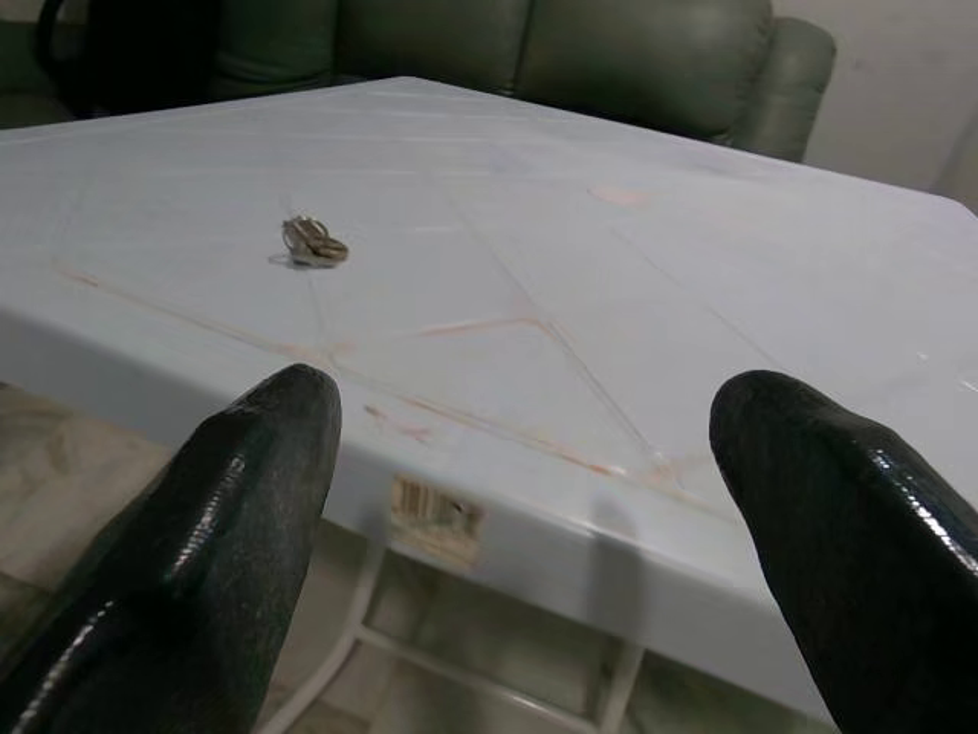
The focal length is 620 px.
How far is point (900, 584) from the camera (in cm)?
6.2
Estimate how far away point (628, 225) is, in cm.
45.4
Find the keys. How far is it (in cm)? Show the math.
Location: (314, 239)
Opposite edges: (284, 242), (341, 242)
Size in the image = 341 - 284 = 57 px
True size ≈ 2.9 cm
Depth = focal length × true size / size in the image = 620 × 2.9 / 57 = 31.5 cm
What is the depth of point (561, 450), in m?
0.220
